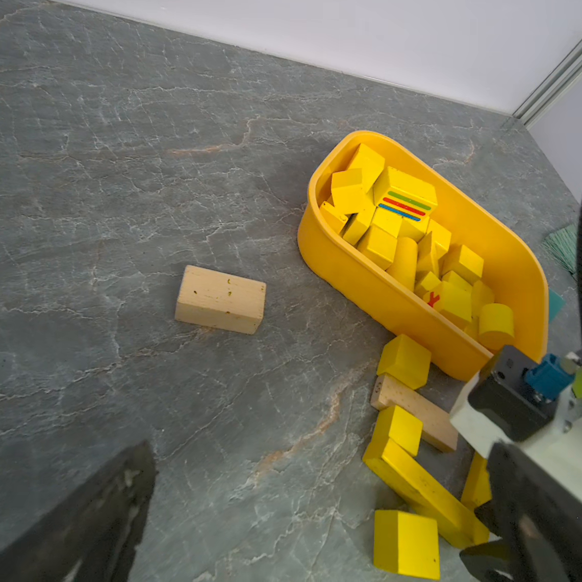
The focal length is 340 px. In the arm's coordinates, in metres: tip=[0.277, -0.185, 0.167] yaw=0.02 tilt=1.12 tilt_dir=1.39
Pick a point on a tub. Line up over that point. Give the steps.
Tub: pixel (369, 287)
Where the gripper would land: (213, 501)
Offset right in the picture ≈ 0.098 m
Offset up in the picture ≈ 0.143 m
Picture right, in the arm's axes = (cos(yaw), sin(yaw)) = (cos(0.02), sin(0.02)) = (1.000, 0.020)
Picture up, in the arm's axes = (-sin(yaw), cos(yaw)) = (-0.020, 1.000)
Move = offset right · picture right + offset up · picture up = 0.098 · (1.000, 0.020) + 0.143 · (-0.020, 1.000) = (0.095, 0.145) m
Target = tip + move = (0.277, -0.185) + (0.095, 0.145) = (0.372, -0.040) m
Length of the move = √(0.095² + 0.145²) = 0.173 m
Already lined up (within 0.02 m)? 0.173 ≥ 0.02, so no
